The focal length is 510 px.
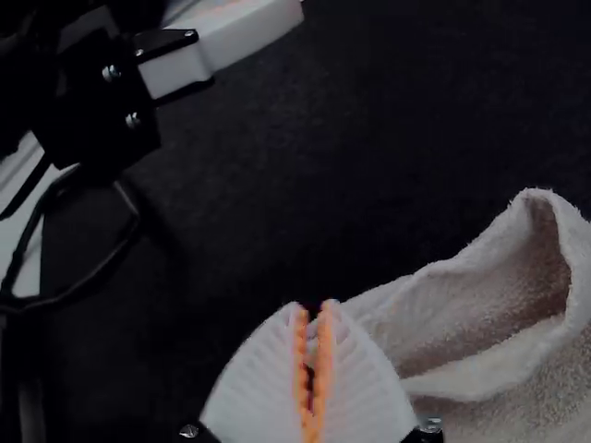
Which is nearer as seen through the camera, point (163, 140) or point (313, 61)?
point (313, 61)

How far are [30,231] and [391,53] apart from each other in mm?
389

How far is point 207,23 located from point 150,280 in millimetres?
209

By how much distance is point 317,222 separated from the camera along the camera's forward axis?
0.884 ft

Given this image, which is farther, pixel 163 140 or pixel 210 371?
pixel 163 140

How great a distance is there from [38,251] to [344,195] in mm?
329

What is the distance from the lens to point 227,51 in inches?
6.09

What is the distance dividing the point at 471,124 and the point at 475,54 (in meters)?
0.05

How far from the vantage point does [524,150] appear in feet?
0.73

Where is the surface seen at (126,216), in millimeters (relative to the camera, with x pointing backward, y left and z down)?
(-365, 132, -11)

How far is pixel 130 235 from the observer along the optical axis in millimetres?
310

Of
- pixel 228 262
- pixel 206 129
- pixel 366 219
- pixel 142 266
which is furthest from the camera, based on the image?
pixel 206 129

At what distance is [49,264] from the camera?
1.342 ft

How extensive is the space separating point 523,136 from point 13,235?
1.665 ft

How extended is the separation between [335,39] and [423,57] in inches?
3.12

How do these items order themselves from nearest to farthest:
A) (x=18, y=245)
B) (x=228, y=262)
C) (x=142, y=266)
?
1. (x=228, y=262)
2. (x=142, y=266)
3. (x=18, y=245)

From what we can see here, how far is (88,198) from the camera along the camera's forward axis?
415 mm

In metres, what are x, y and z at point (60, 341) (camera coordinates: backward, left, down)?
(-0.348, 0.189, 0.086)

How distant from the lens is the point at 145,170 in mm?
387

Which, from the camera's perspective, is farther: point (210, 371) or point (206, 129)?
point (206, 129)

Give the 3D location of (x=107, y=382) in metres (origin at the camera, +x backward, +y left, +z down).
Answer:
(-0.299, 0.127, 0.099)

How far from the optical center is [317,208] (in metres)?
0.27

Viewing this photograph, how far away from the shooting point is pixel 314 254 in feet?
0.85
